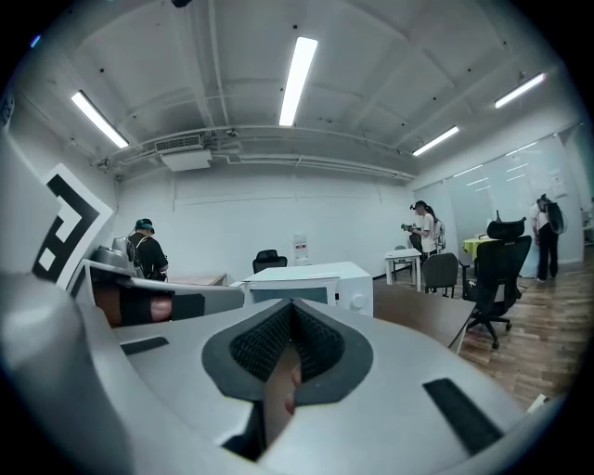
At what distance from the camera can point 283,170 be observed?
9.598 ft

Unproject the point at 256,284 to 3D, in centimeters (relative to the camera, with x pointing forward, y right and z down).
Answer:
(47.3, -13.7, 18.2)

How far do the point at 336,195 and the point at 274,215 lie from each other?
59.85 inches

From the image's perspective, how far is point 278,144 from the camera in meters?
2.632

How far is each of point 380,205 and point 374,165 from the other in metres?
1.107

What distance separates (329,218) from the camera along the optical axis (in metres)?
2.998

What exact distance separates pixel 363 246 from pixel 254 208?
256.0 cm

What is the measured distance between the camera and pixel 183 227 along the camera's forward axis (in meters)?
2.321

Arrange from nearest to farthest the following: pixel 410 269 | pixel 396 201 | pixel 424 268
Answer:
pixel 424 268 < pixel 410 269 < pixel 396 201

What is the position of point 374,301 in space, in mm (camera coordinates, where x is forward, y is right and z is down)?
(748, 489, 425)

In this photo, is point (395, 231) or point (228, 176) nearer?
point (228, 176)

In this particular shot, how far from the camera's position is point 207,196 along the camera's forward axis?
2500 millimetres

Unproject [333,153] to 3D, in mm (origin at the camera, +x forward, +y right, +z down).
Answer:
(2915, 884, -1829)

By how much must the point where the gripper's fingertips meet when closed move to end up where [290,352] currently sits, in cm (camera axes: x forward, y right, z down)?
(30.0, -1.1, 36.6)

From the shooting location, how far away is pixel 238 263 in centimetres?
247.7

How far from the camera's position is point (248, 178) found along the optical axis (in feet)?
8.954

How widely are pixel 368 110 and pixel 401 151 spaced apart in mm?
1210

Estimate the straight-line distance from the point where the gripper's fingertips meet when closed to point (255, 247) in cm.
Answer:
259.4

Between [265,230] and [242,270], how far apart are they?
87.3cm

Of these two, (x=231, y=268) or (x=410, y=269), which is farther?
(x=410, y=269)

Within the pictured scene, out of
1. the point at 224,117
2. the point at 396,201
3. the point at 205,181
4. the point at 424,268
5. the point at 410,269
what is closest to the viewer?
the point at 424,268

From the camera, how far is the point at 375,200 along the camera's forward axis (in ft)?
11.112

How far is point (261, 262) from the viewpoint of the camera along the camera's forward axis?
190.9 centimetres

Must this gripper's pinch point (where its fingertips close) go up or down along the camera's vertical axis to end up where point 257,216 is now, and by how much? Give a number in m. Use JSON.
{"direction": "up", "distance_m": 0.375}

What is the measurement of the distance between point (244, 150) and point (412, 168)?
477.6 cm

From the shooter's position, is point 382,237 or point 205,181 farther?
point 382,237

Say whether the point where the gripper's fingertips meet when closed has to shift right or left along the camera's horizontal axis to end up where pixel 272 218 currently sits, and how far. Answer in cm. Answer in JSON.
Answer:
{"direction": "left", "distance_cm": 44.0}
